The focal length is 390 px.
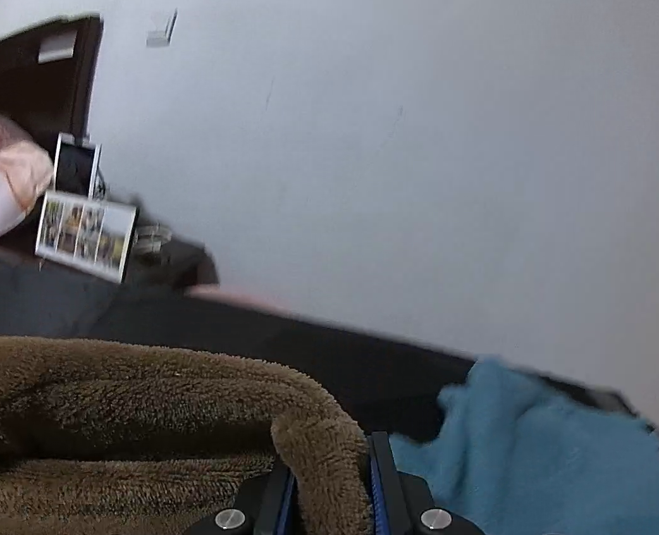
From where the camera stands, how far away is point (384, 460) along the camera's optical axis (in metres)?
0.089

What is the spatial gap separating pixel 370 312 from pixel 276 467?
78.5cm

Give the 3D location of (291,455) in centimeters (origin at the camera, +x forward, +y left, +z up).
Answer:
(8.6, 0.9, -4.5)

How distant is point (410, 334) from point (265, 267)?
1.198ft

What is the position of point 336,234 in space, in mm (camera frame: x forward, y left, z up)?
(834, -14, 70)

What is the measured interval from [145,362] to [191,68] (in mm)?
913

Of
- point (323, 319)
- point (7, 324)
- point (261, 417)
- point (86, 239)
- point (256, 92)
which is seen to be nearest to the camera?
point (261, 417)

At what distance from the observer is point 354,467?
84 mm

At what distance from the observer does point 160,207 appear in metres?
0.937

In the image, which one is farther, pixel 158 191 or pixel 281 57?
pixel 158 191

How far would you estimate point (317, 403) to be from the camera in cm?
9.8

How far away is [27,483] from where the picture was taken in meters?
0.082

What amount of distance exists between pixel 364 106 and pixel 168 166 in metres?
0.493

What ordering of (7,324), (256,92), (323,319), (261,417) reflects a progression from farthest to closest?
(323,319) → (256,92) → (7,324) → (261,417)

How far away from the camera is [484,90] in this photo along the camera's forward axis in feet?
2.158

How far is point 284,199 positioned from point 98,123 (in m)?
0.619

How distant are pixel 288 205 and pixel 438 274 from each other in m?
0.351

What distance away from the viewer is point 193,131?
85.1 centimetres

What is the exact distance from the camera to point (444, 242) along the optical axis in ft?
2.532

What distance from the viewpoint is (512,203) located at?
706 millimetres

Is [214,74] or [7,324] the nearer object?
[7,324]

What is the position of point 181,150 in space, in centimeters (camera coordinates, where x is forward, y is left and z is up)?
(87.4, 35.4, 29.5)

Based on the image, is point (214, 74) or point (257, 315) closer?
point (257, 315)
